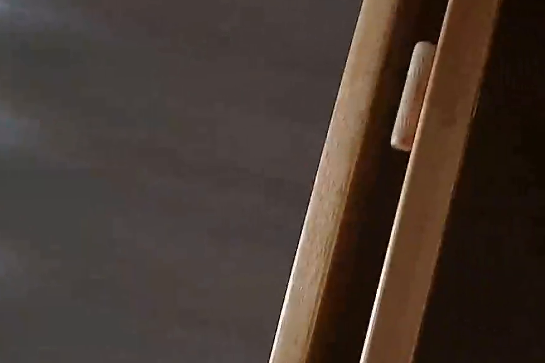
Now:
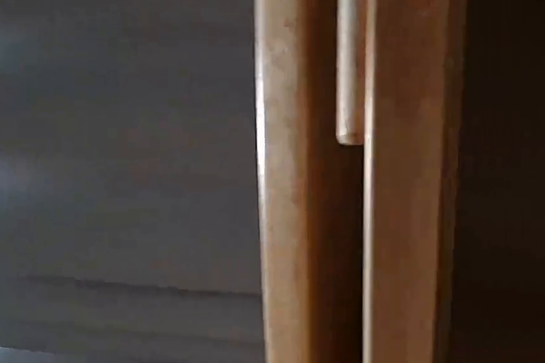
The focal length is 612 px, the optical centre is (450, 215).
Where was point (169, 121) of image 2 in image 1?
[150, 240]
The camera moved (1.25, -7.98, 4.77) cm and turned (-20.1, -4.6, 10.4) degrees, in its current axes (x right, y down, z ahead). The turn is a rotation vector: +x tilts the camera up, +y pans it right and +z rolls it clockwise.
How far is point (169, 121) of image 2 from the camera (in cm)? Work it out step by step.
Same point in image 1: (150, 240)
Lens distortion: too large to triangulate
Estimated depth ≈ 99.6 cm
